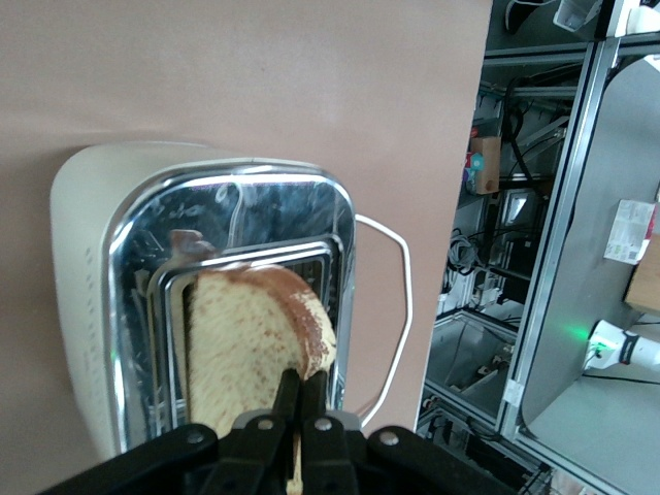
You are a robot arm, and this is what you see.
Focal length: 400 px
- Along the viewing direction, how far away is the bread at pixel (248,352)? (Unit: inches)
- That's 6.6 inches.
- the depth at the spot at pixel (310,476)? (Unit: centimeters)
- It's roughly 8.8 centimeters from the lens.
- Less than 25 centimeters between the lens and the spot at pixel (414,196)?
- No.
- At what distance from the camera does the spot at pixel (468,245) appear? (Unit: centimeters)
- About 200.4 centimeters.
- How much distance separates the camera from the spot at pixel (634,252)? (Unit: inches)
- It's roughly 53.8 inches from the lens.
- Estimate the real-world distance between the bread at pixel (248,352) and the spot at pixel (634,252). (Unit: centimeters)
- I get 161.3 centimeters.
